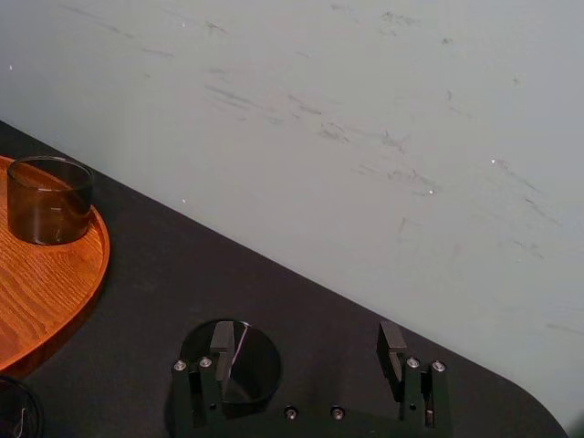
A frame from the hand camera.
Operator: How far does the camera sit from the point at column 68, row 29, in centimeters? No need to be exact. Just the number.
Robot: 43
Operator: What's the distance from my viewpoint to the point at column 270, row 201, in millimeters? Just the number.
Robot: 432
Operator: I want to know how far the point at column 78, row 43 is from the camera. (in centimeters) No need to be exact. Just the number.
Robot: 43
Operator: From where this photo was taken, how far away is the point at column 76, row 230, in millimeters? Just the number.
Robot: 336
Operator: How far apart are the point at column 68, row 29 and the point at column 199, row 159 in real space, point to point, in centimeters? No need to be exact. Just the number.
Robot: 22
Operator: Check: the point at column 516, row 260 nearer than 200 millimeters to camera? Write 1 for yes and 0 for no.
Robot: 0
